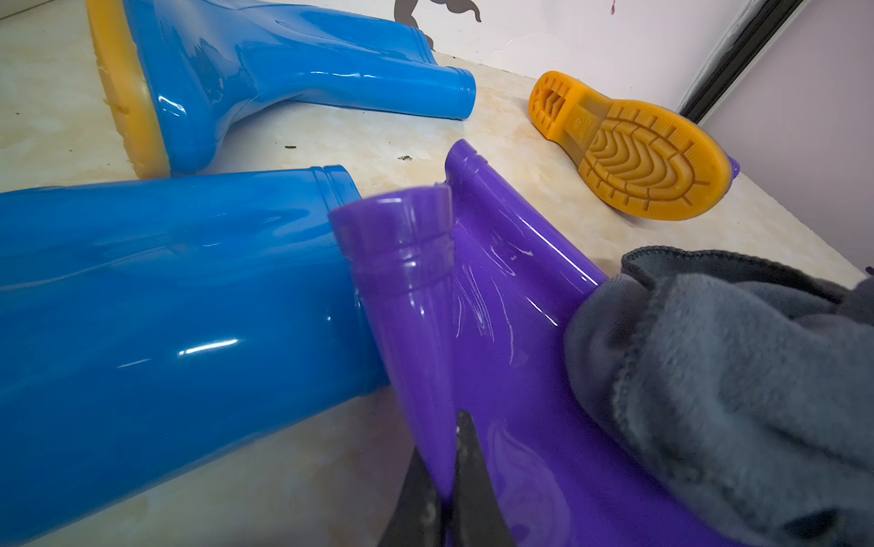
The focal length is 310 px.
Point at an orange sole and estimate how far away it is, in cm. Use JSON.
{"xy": [653, 166], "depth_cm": 26.6}
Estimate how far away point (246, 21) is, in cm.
23.1
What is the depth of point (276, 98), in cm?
23.1
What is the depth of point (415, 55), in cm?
35.3
